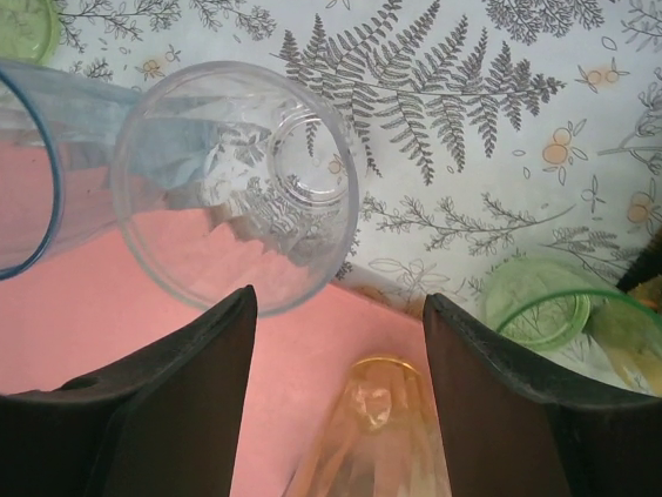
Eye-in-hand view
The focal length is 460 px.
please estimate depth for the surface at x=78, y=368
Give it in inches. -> Approx. 13.8 inches
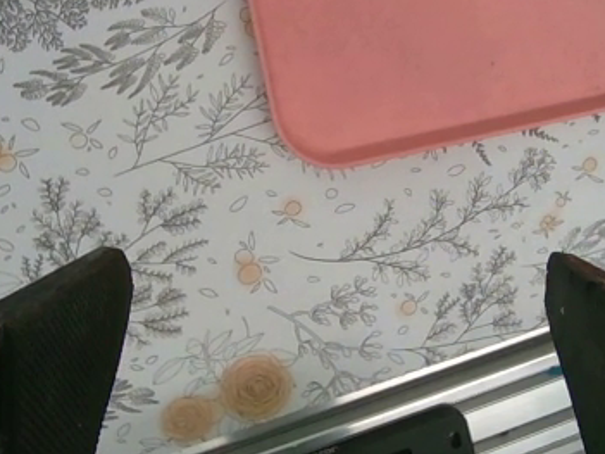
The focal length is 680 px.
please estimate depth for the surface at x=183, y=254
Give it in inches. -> Approx. 14.4 inches
